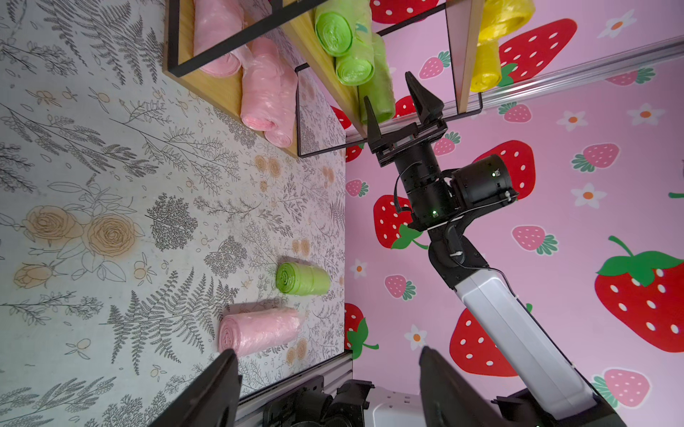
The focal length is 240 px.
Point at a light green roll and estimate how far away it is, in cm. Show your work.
Pixel: (331, 15)
Opposite edges: (315, 28), (354, 28)
Apparent span = 354 - 315 = 39 px
Real span: about 4.5 cm
Depth = focal length * real span / apparent span = 240 * 4.5 / 39 = 27.7 cm
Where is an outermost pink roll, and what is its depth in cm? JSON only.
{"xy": [250, 332], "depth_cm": 31.8}
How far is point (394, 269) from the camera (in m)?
0.723
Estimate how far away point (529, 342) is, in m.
0.284
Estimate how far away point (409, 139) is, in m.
0.326
